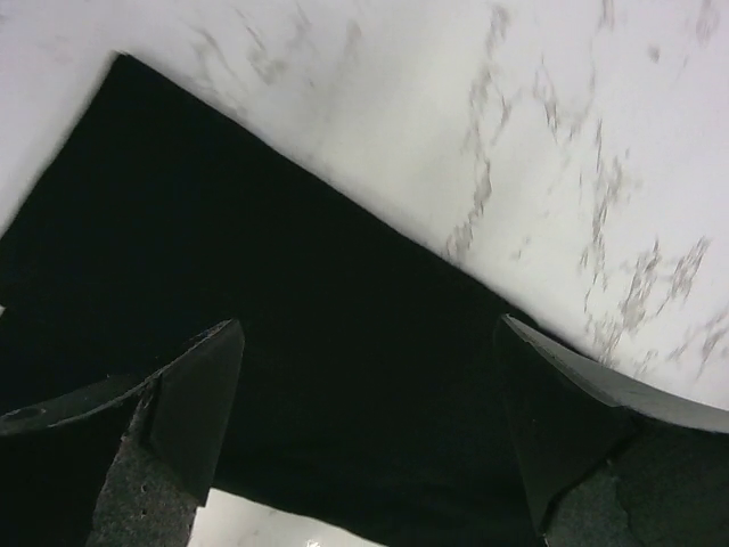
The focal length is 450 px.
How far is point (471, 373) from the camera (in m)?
0.31
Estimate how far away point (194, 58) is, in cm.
21.5
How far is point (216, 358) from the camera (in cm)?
12.5
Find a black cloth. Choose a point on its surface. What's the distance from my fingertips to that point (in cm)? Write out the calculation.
Where the fingertips would meet: at (366, 330), depth ~ 14.9 cm
Black cloth: at (168, 225), depth ~ 23.2 cm
Ahead = object depth - fingertip depth = 23.2 - 14.9 = 8.3 cm
Right of the fingertips ~ -10.4 cm
Down from the fingertips ~ -4.5 cm
Distance = sqrt(ahead**2 + right**2 + down**2) = sqrt(8.3**2 + (-10.4)**2 + (-4.5)**2) = 14.0 cm
